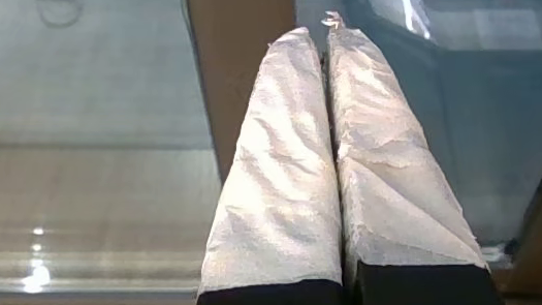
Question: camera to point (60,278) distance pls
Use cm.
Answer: 111.4

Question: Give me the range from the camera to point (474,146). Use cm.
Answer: 84.2

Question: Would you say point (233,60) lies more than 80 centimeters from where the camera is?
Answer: Nope.

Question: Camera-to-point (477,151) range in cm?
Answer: 85.1

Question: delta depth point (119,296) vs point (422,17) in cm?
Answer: 47.1

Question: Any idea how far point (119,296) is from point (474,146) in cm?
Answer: 62.1

